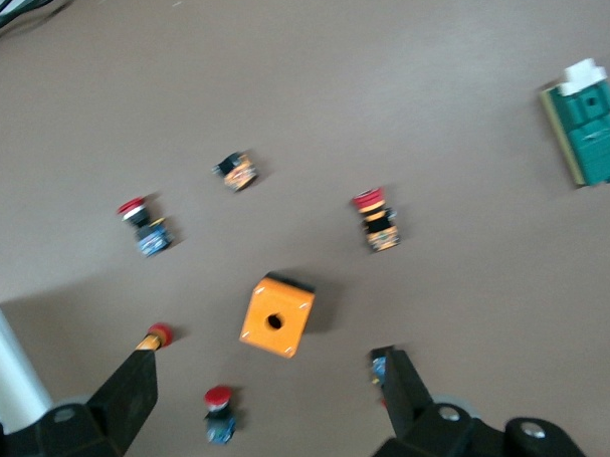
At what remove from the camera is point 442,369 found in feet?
1.747

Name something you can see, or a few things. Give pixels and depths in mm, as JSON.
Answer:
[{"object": "cube", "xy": [276, 315], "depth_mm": 494}, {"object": "load switch", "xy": [587, 126], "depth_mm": 424}]

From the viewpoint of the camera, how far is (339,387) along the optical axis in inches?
22.03

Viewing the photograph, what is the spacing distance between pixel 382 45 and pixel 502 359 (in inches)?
17.08

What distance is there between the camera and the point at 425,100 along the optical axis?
18.60 inches

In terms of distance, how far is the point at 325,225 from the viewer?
1.699ft

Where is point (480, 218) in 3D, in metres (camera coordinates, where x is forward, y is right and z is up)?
(0.488, 0.221, 0.013)

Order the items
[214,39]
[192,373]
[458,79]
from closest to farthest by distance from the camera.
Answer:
[458,79] → [214,39] → [192,373]

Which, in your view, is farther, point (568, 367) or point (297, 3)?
point (568, 367)

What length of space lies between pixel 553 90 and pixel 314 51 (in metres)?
0.279

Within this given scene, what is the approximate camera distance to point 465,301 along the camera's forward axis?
1.675 ft

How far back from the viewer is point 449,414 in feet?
0.342

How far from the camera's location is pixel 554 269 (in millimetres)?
487

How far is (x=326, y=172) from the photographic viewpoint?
505mm

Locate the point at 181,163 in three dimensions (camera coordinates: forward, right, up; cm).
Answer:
(53.0, -16.8, 8.9)

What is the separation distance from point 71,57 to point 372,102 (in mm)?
411

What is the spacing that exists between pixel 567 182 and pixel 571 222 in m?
0.050

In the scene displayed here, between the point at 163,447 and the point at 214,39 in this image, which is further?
the point at 163,447
